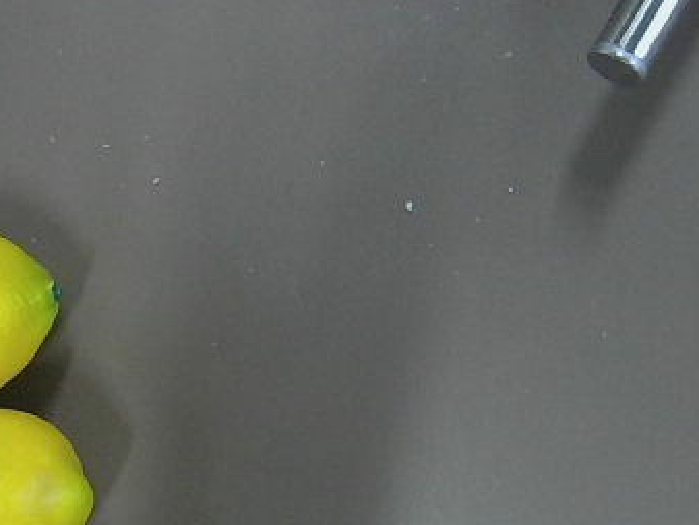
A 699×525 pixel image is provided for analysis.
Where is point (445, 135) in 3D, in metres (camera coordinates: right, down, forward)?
(0.035, -0.047, 0.352)

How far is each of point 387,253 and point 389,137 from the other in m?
0.043

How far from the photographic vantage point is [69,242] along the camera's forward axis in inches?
14.59

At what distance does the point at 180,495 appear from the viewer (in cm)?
36.0

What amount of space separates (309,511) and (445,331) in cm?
8.3

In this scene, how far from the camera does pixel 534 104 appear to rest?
348 millimetres

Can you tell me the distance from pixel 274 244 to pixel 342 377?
56 millimetres

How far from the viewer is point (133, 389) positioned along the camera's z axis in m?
0.364

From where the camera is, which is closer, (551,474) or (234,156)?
(551,474)

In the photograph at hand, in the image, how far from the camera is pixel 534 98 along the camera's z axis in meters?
0.348

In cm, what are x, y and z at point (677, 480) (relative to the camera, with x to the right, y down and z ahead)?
(11.4, 7.6, 33.5)

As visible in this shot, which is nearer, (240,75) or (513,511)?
(513,511)

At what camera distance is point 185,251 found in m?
0.364

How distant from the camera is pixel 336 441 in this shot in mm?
352

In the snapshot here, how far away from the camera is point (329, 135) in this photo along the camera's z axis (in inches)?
14.09

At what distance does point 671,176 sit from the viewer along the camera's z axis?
0.340 m

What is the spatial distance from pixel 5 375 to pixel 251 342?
8.8 cm

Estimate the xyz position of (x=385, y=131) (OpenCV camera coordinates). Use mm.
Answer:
(13, -49, 355)

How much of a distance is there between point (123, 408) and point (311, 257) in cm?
9.2

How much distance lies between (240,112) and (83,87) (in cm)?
6.4
